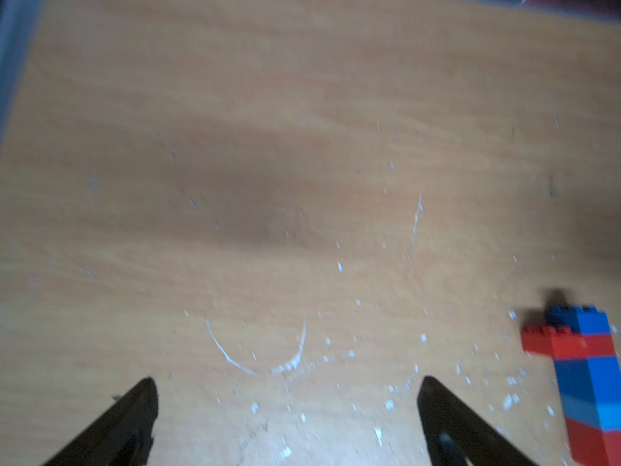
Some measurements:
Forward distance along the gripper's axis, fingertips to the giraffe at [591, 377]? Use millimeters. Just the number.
100
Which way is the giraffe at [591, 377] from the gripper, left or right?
right
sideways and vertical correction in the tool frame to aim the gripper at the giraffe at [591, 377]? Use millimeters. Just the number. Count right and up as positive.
289, -129
